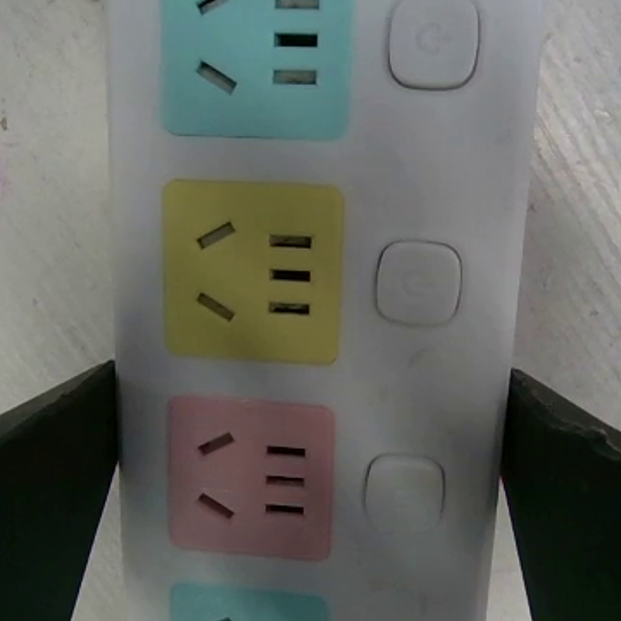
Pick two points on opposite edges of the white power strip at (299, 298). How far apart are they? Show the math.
True span ≈ 7.6 cm
Opposite edges: (118, 298), (514, 298)
Span in the image = 514 − 118 = 396 px
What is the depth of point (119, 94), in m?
0.122
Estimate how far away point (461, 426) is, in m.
0.130
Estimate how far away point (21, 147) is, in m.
0.166
